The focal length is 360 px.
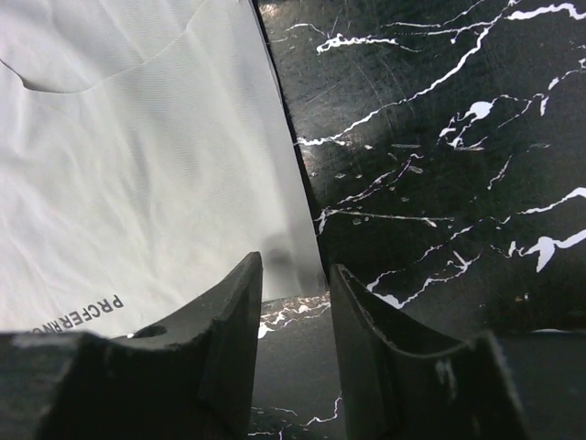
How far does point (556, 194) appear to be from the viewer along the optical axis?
0.124 metres

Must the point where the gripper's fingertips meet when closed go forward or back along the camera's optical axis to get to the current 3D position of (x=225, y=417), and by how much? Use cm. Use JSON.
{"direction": "back", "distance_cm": 6.6}

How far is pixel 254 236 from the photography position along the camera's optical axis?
0.156 metres

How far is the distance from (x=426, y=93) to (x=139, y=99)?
114 millimetres

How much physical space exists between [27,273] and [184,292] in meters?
0.095

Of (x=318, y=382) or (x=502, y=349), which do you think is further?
(x=318, y=382)

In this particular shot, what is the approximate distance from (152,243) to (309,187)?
0.081 metres

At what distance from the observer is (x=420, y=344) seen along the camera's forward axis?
6.6cm

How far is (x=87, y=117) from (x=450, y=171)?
153 millimetres

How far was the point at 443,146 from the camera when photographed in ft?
0.420

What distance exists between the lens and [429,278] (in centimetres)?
14.4

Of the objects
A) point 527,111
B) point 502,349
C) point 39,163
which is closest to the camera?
point 502,349

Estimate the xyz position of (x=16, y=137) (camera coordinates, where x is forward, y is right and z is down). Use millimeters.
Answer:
(168, -133, -41)

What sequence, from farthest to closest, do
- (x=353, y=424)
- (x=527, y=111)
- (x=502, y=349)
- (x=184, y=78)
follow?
(x=184, y=78), (x=527, y=111), (x=353, y=424), (x=502, y=349)

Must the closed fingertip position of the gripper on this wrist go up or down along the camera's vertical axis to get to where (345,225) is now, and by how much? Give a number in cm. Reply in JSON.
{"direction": "up", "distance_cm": 1.9}

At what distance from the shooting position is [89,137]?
16.0cm

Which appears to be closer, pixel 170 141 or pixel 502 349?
pixel 502 349

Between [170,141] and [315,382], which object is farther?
[315,382]

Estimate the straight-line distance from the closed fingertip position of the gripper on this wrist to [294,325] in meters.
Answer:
0.032

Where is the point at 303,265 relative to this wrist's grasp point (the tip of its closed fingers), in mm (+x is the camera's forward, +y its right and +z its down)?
(5, 5, -2)

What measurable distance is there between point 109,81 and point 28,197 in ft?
0.254

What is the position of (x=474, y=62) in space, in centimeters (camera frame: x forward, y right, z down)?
(11.8, 5.9, -5.4)

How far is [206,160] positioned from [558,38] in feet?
0.426

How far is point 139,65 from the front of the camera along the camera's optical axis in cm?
14.4

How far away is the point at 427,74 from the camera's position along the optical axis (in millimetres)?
122

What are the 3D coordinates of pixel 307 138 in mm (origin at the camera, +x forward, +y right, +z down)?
(138, 4, -33)

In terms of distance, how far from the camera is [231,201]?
153 millimetres
